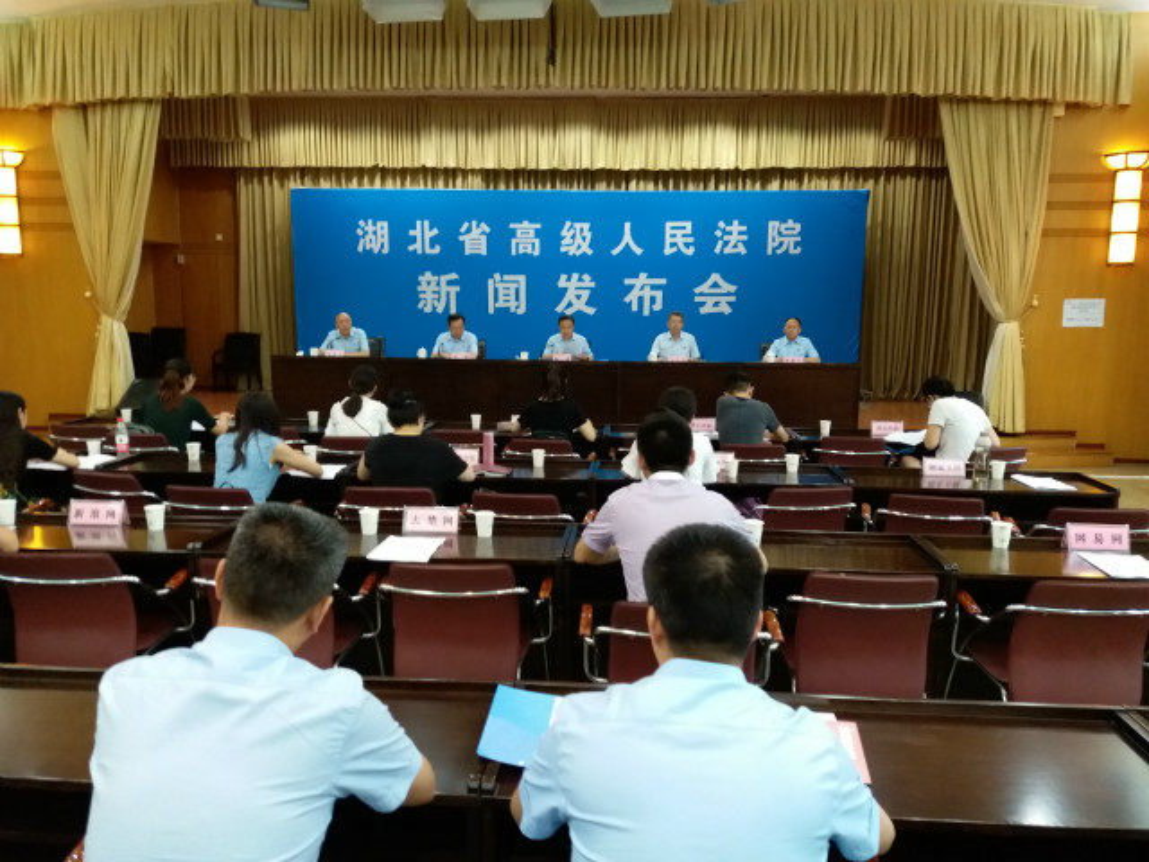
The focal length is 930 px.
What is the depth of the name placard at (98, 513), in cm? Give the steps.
Edges: (67, 512), (128, 514)
True size ~ 24.7 cm
Size in pixels = sqrt((128 - 67)**2 + (514 - 512)**2) = 61 px
Distance = focal length * true size / size in pixels = 930 * 24.7 / 61 = 376.6 cm
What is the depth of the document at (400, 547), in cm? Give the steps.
Edges: (366, 557), (445, 539)
True size ~ 28.2 cm
Size in pixels = sqrt((445 - 366)**2 + (557 - 539)**2) = 81 px
Distance = focal length * true size / size in pixels = 930 * 28.2 / 81 = 323.8 cm
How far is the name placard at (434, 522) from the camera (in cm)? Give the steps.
Edges: (402, 520), (459, 520)
True size ~ 21.9 cm
Size in pixels = 459 - 402 = 57 px
Distance = focal length * true size / size in pixels = 930 * 21.9 / 57 = 357.3 cm
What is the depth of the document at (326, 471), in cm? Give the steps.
Edges: (286, 471), (342, 471)
True size ~ 28.7 cm
Size in pixels = 342 - 286 = 56 px
Distance = focal length * true size / size in pixels = 930 * 28.7 / 56 = 476.6 cm
